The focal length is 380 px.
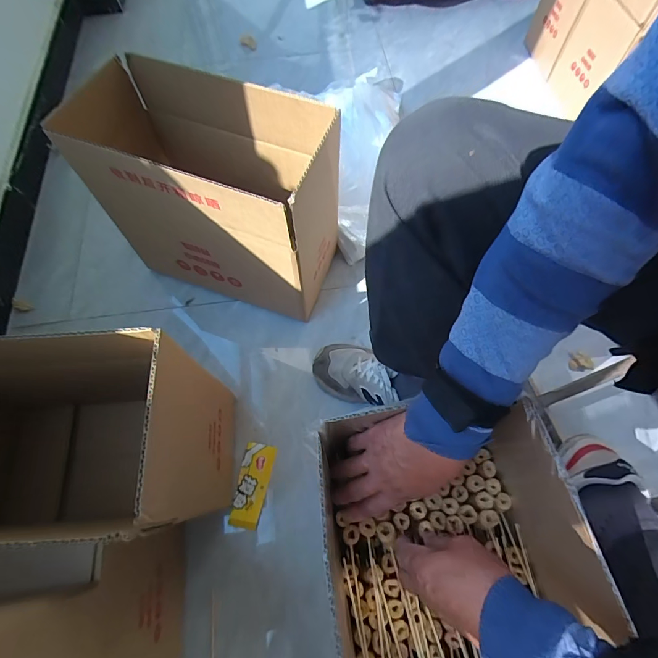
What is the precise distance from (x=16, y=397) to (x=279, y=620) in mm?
557

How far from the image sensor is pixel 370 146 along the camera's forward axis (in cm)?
86.7

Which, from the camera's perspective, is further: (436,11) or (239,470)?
(436,11)

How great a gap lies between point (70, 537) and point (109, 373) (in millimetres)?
423

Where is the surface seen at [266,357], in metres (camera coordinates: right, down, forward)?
(-0.122, 0.055, 0.735)

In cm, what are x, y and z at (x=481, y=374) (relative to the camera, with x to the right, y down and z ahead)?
(11.4, 3.5, 28.3)

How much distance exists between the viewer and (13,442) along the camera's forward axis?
1.969 ft

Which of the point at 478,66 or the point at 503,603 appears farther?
the point at 478,66

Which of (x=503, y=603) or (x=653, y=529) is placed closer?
(x=503, y=603)

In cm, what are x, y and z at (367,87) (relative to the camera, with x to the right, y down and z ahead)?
(9.6, -59.8, 93.3)

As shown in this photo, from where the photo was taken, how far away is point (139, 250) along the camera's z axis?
751 mm

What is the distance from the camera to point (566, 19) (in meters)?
0.99

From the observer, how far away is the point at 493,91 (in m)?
1.09

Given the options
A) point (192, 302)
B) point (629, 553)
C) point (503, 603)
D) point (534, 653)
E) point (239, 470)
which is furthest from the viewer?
point (192, 302)

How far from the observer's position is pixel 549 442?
341 millimetres

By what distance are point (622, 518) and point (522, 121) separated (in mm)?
480

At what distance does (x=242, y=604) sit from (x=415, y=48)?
147.5cm

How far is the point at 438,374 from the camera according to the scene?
0.31 metres

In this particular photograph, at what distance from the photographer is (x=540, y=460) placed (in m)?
0.36

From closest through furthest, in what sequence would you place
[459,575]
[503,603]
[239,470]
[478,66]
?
[503,603] < [459,575] < [239,470] < [478,66]

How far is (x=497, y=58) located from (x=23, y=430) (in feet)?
5.05

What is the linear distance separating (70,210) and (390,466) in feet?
2.81

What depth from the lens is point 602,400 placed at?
71.1 cm
